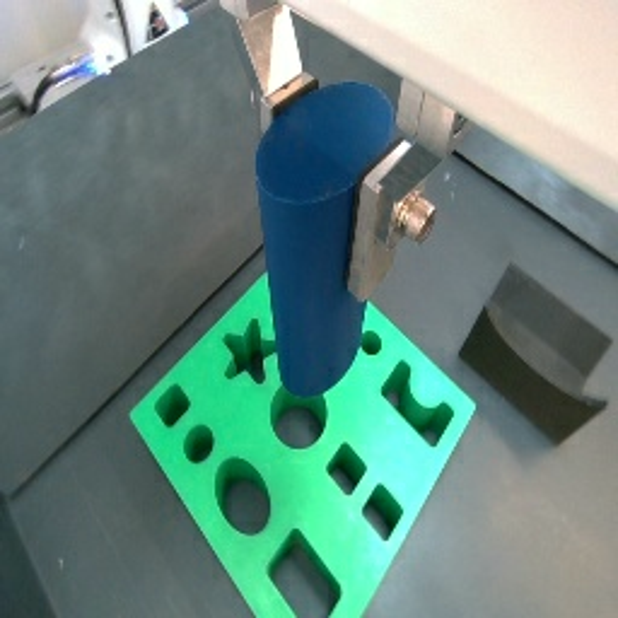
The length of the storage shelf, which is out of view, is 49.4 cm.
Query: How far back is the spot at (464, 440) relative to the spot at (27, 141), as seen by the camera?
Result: 5.6 cm.
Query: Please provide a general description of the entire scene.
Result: A metal gripper holds a blue elliptical cylinder above a green board with cut-outs of various shapes, including a star, circles and rectangles. A dark block with a curved recess lies to the right, and the surrounding surfaces are dark grey.
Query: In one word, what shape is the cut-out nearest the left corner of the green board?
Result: Square
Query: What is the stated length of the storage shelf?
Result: The stated length of the storage shelf is 49.4 cm.
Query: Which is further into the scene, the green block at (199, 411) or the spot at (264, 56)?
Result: The green block at (199, 411).
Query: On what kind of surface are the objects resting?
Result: The objects are resting on a flat, dark grey surface.
